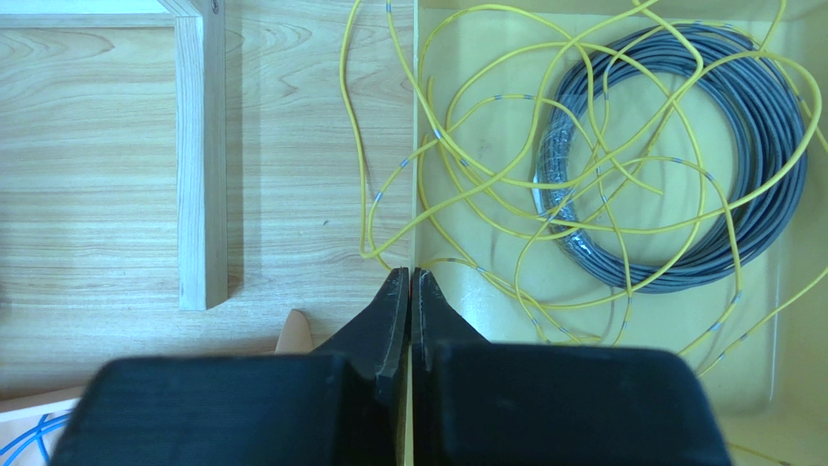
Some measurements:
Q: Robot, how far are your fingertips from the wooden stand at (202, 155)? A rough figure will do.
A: 10 cm
